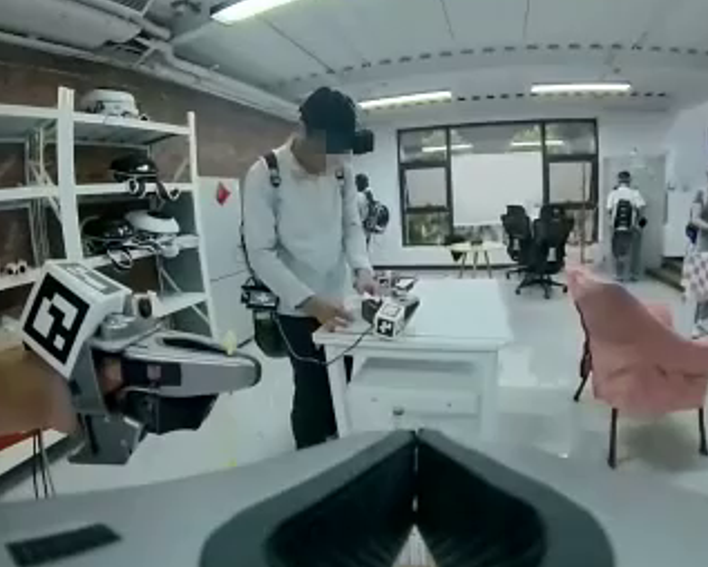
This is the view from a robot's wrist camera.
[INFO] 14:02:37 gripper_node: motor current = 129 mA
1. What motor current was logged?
129 mA
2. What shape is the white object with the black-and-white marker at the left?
A cube-like box
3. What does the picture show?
A person in a light shirt and dark cap stands at a white table in a bright room with shelves, chairs and other people in the background, with gripper devices in the foreground.
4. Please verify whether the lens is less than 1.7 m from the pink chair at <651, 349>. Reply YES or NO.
YES.
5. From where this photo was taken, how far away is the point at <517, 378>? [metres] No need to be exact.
1.9 m.
